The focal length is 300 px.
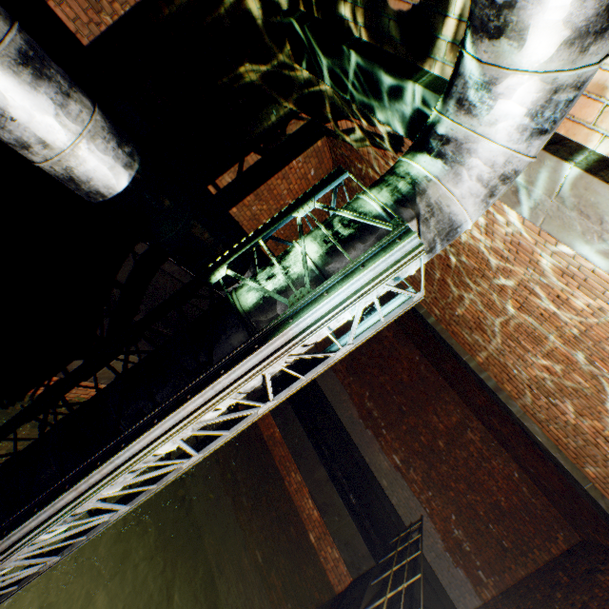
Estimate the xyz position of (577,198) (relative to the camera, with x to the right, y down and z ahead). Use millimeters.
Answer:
(1582, -616, 1767)

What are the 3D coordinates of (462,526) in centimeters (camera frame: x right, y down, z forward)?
(459, 644, 883)

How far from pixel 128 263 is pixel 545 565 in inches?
481

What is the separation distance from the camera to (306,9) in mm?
3195

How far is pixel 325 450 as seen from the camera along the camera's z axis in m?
9.47

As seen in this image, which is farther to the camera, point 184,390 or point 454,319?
point 454,319

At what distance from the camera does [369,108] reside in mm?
3068

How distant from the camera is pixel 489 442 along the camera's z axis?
9352 mm

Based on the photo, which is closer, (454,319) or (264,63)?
(264,63)

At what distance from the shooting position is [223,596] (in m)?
8.24

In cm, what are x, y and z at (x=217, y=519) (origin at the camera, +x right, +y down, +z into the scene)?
(-258, 637, 904)

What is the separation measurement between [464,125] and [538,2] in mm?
476

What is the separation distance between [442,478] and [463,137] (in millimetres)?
10591

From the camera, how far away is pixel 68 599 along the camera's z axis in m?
6.23

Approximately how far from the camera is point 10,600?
5.49 m

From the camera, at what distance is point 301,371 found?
2.27 metres

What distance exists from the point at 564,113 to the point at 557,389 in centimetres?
432

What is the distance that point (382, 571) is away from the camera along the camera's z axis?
24.2ft

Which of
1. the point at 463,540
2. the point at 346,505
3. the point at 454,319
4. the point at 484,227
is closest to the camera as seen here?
the point at 484,227

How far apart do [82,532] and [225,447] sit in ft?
26.1

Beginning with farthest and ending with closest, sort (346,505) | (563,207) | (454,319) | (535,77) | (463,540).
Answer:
(463,540) → (346,505) → (454,319) → (563,207) → (535,77)

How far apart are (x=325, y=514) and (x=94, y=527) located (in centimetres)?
736
